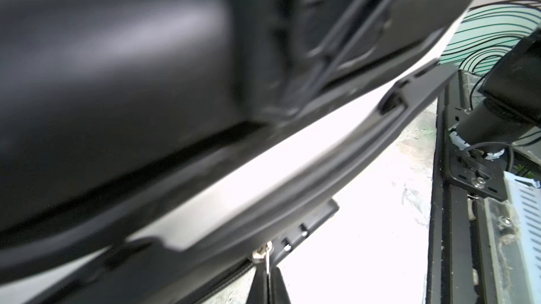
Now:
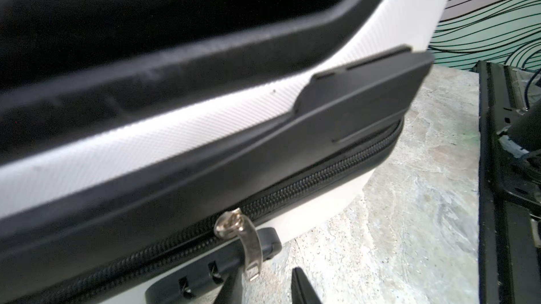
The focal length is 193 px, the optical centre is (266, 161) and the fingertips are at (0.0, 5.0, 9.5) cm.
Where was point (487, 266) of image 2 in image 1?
[435, 235]
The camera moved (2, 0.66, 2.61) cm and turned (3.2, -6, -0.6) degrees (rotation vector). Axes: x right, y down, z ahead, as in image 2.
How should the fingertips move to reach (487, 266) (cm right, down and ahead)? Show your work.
In image 1: (435, 235)
Lens distortion: small
With the camera's turn undone = (435, 235) rotated by (-3.2, 6, 0.6) degrees = (479, 259)
Parallax in x = 479 - 487 = -8 px, too small to triangulate
Depth ≈ 17.2 cm
Right of the camera ≈ 19.8 cm
Down from the camera ≈ 8.8 cm
Offset = (right, down, depth) - fingertips = (19.8, 8.8, 17.2) - (0.0, 5.0, 9.5) = (19.8, 3.8, 7.7) cm
Between the fingers? no
